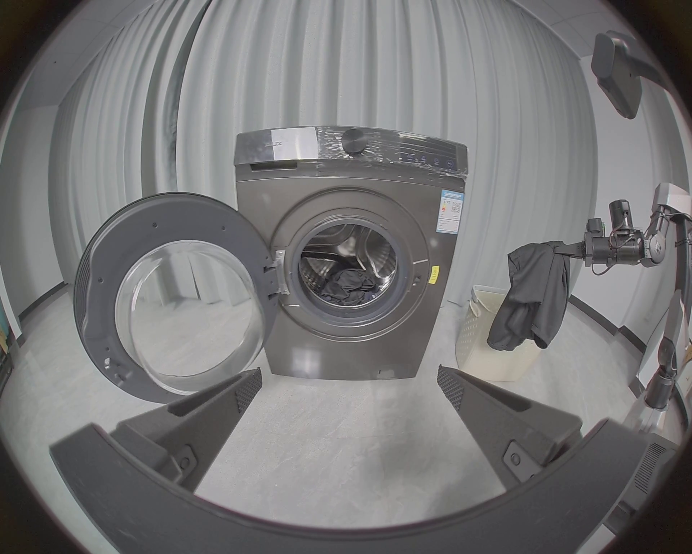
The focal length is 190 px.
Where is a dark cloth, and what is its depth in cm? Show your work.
Position in the image: (349, 287)
Edge pixels: (323, 287), (374, 287)
Span in pixels = 374 - 323 = 51 px
Real span ≈ 19.3 cm
Distance = focal length * real span / span in pixels = 190 * 19.3 / 51 = 71.9 cm
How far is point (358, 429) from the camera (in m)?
0.514
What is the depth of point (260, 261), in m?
0.414
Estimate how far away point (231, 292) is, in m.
1.063
